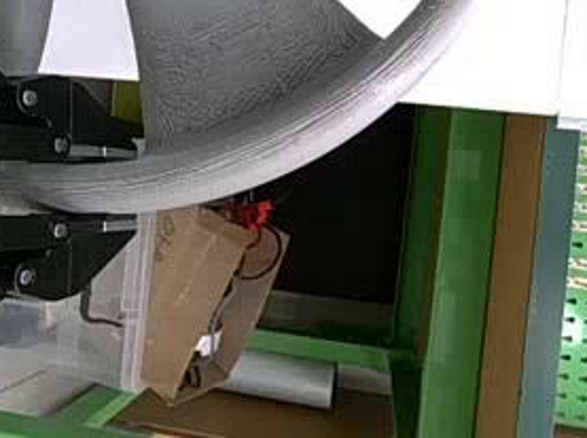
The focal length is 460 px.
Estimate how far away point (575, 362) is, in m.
1.186
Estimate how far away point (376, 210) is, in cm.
132.1
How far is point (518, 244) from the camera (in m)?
0.457
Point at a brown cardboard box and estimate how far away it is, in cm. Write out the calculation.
Location: (204, 246)
Edge pixels: (170, 403), (226, 221)
Span in pixels = √((226 − 170)² + (403 − 221)²) = 190 px
Actual span ≈ 29.9 cm
Depth = focal length × actual span ÷ span in pixels = 460 × 29.9 ÷ 190 = 72.4 cm
